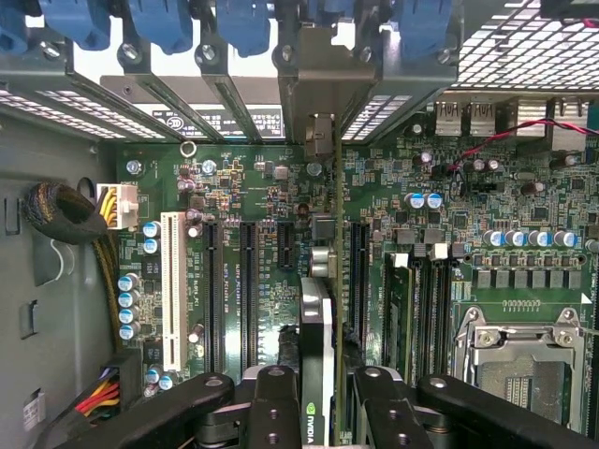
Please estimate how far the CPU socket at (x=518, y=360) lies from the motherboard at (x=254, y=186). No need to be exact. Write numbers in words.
eighteen centimetres
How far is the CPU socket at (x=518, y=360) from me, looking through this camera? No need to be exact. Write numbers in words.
twenty-one centimetres
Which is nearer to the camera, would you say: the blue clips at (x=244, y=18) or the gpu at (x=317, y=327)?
the blue clips
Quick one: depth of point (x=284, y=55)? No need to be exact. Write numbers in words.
ten centimetres
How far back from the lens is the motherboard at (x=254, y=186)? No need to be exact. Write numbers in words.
twenty-one centimetres
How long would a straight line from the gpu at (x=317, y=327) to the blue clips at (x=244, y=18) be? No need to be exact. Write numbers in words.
nine centimetres
